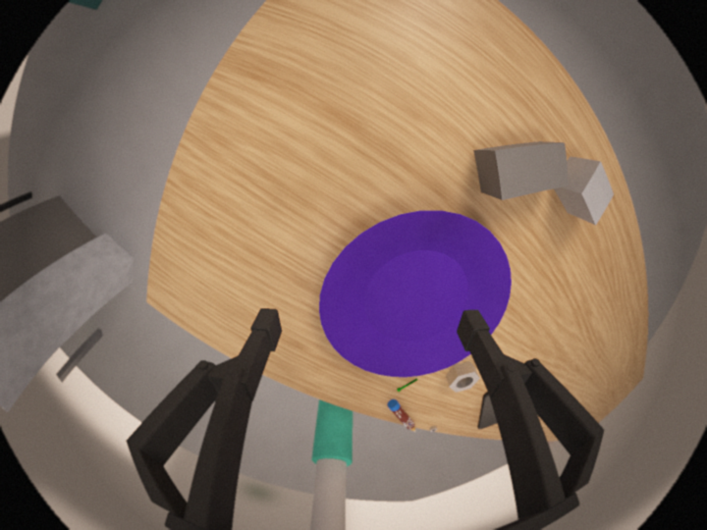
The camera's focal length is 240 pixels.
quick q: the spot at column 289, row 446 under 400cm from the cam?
Yes
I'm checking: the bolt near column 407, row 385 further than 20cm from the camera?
Yes
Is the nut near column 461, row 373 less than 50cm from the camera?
Yes
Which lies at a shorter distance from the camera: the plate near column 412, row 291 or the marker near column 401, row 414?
The plate
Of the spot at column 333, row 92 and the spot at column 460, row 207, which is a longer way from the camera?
The spot at column 460, row 207
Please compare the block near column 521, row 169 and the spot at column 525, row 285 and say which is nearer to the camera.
The block near column 521, row 169
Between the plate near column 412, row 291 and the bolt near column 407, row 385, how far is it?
15.0cm
